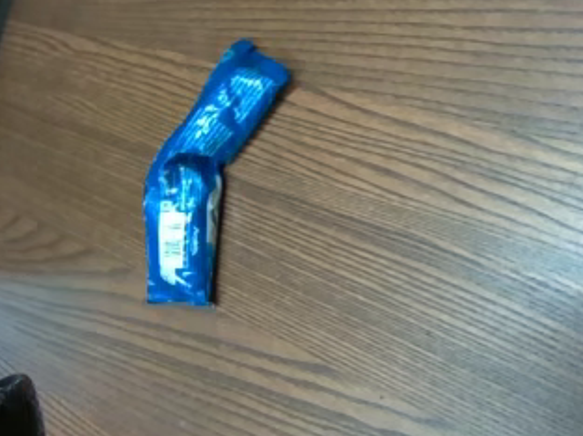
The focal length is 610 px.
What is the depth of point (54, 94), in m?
0.521
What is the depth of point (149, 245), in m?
0.411
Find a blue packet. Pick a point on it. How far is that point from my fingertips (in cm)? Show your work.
Where the fingertips would meet: pixel (328, 409), depth ≈ 9.5 cm
Blue packet: pixel (183, 181), depth ≈ 39.9 cm
Forward = object depth - fingertip depth = 39.9 - 9.5 = 30.4 cm
Right of the fingertips ≈ -9.6 cm
Down from the fingertips ≈ -3.9 cm
Straight-line distance = √(forward² + right² + down²) = √(30.4² + (-9.6)² + (-3.9)²) = 32.1 cm
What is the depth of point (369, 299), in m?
0.361
